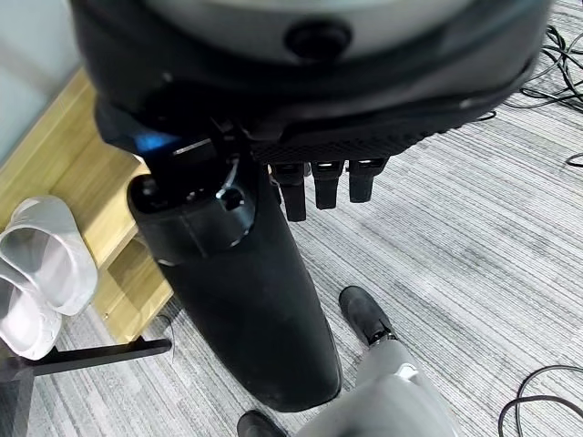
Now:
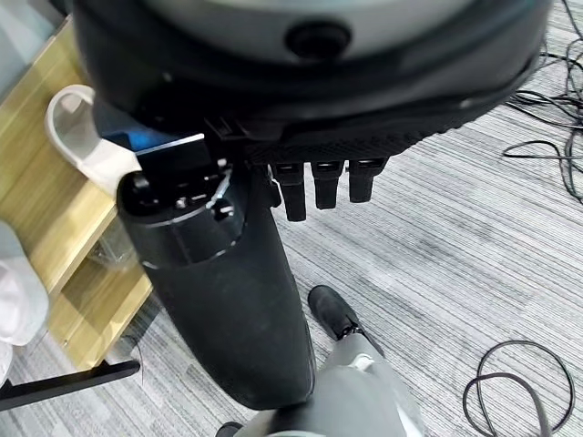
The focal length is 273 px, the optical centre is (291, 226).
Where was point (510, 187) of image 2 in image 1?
[573, 198]
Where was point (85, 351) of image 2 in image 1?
[124, 326]
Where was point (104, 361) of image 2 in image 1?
[140, 337]
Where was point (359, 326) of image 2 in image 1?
[392, 332]
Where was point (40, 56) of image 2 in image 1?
hidden
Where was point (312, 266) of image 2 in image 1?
[346, 265]
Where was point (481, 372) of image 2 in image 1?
[522, 395]
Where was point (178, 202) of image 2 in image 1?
moved
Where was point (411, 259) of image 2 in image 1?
[454, 267]
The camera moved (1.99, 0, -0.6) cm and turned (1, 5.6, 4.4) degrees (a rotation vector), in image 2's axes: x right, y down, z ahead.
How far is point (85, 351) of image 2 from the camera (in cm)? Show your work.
Match in image 1: (124, 326)
Lens distortion: small
With the camera's turn undone = (124, 326) rotated by (-1, -5.6, -4.4) degrees = (93, 353)
Parallax in x = 93 − 85 = 8 px, too small to triangulate
Depth by eye ≈ 55.7 cm
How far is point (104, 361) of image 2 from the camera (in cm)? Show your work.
Match in image 1: (140, 337)
Lens distortion: small
With the camera's turn undone = (140, 337) rotated by (-1, -5.6, -4.4) degrees = (112, 363)
Parallax in x = 112 − 104 = 8 px, too small to triangulate
Depth by eye ≈ 57.9 cm
